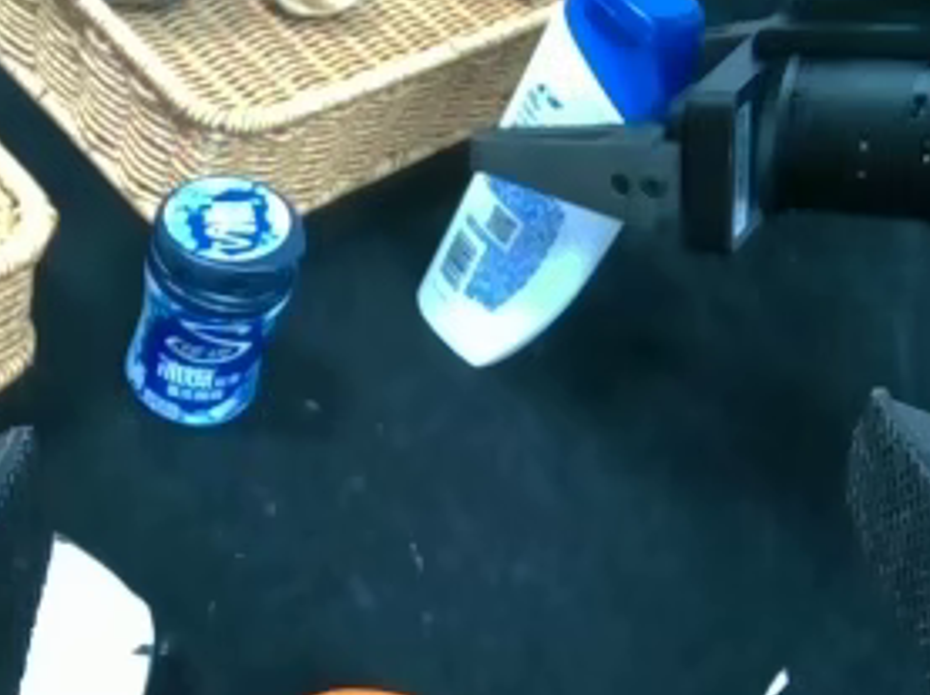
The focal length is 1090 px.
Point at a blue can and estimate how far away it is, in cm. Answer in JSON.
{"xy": [229, 243], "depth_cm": 34.5}
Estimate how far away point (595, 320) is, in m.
0.50
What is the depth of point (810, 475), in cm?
48.7
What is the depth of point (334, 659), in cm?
36.8
